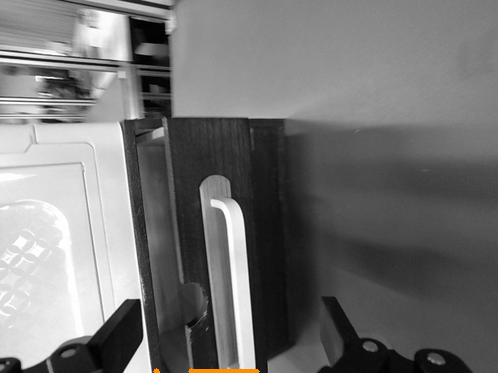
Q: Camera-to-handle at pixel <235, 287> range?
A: Around 0.248 m.
